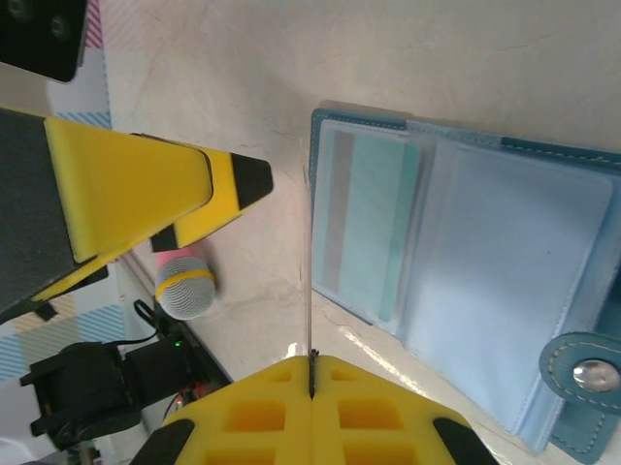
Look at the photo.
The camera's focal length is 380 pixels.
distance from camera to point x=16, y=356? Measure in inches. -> 24.0 in.
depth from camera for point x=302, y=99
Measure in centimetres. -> 21.3 cm.
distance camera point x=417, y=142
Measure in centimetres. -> 15.2 cm.
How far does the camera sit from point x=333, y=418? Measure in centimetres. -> 6.3 cm.
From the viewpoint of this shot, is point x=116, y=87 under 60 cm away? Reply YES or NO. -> YES.
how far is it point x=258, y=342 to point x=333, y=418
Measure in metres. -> 0.261 m.
